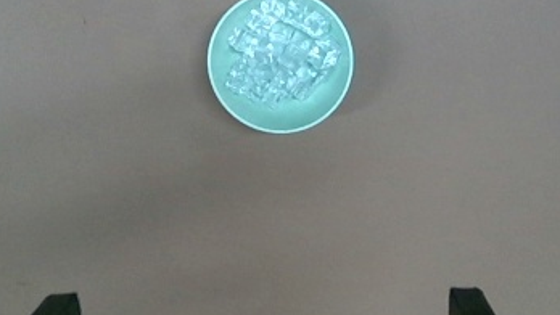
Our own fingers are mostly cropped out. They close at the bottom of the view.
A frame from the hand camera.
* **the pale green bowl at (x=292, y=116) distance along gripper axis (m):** 0.435
